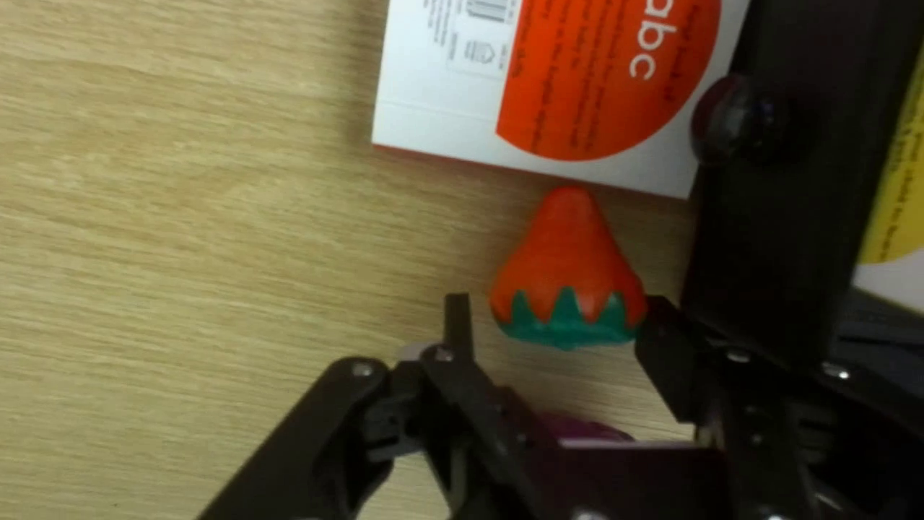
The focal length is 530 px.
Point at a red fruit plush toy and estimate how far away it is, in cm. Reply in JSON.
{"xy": [570, 246], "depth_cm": 15.2}
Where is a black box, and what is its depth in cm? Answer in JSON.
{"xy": [765, 217], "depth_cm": 13.7}
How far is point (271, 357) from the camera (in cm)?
18.1
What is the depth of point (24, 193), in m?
0.163
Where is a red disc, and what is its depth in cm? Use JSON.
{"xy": [606, 80], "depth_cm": 15.4}
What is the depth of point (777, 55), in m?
0.139
